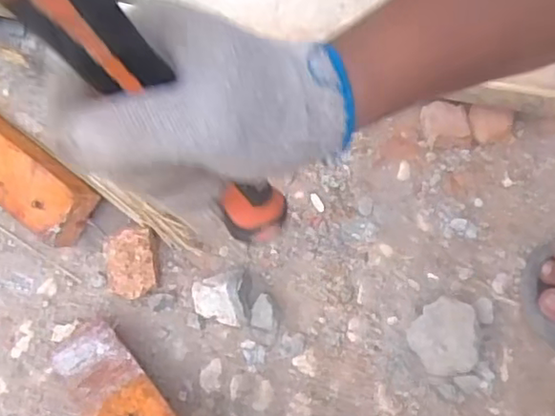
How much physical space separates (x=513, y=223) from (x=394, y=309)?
0.469 ft

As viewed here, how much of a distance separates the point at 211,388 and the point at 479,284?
0.253m

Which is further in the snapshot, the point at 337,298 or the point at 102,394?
the point at 337,298

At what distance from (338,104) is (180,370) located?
0.346 meters

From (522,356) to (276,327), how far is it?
0.695 ft

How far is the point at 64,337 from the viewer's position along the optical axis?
22.25 inches

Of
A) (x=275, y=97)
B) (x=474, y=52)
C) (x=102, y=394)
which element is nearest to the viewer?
(x=275, y=97)

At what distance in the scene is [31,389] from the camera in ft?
1.794

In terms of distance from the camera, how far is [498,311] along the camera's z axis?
56.9 centimetres

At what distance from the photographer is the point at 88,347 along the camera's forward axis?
527 millimetres

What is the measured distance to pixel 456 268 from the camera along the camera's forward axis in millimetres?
587

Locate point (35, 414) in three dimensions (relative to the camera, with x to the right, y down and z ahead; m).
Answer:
(-0.203, 0.174, 0.539)

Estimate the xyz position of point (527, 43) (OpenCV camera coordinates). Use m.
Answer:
(0.124, -0.082, 0.322)

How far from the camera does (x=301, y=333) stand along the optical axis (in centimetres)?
56.5

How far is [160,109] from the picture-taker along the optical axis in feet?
0.798

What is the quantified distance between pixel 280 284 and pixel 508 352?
0.673 ft

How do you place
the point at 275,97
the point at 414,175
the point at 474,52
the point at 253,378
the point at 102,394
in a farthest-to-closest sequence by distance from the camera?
the point at 414,175
the point at 253,378
the point at 102,394
the point at 474,52
the point at 275,97

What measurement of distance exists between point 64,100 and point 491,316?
1.436 feet

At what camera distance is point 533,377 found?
0.545 meters

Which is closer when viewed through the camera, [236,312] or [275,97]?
[275,97]

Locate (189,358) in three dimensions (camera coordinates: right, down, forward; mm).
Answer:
(-76, 130, 557)

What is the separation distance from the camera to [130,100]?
0.244 m

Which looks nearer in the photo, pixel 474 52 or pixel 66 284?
pixel 474 52
